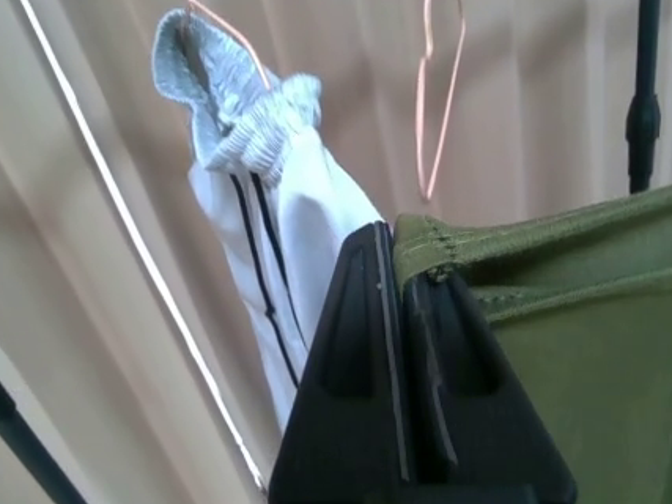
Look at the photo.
(1) distance camera point (x=109, y=309)
Measure in mm.
Solution: 682 mm
(2) distance camera point (x=499, y=55)
Measure in mm.
Solution: 718 mm
(3) distance camera point (x=329, y=57)
Measure in mm.
Solution: 650 mm
(4) distance camera point (x=391, y=24)
Measure in mm.
Solution: 656 mm
(5) distance camera point (x=142, y=192)
Measure in mm.
Solution: 628 mm
(6) distance camera point (x=427, y=77)
Measure in mm.
Solution: 701 mm
(7) Distance from point (x=391, y=24) to point (x=329, y=57), in mm?
Solution: 91 mm
